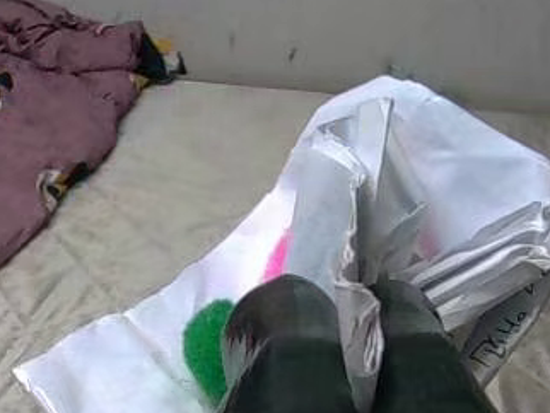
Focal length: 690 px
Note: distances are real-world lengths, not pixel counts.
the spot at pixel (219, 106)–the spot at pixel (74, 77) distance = 25.2 centimetres
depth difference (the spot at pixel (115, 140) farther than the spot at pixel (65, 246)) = 25.7 centimetres
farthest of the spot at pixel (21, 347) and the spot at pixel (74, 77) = the spot at pixel (74, 77)
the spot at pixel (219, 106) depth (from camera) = 122.5 centimetres
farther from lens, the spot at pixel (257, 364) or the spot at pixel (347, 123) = the spot at pixel (347, 123)
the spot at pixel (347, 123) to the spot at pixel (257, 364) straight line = 6.1 centimetres
